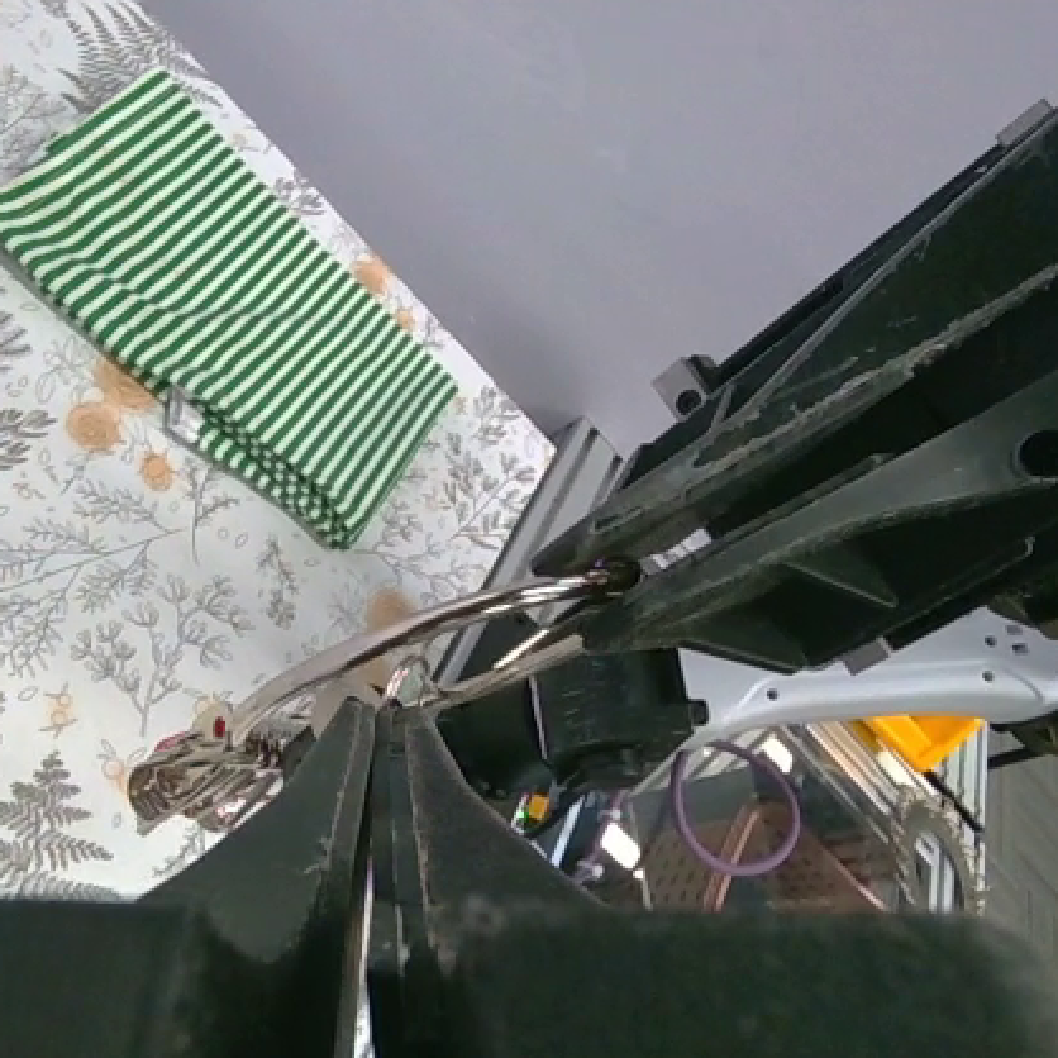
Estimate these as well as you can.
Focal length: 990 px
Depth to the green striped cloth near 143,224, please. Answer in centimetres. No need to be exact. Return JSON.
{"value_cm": 56}
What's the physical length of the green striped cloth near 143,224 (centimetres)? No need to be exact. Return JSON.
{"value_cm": 27}
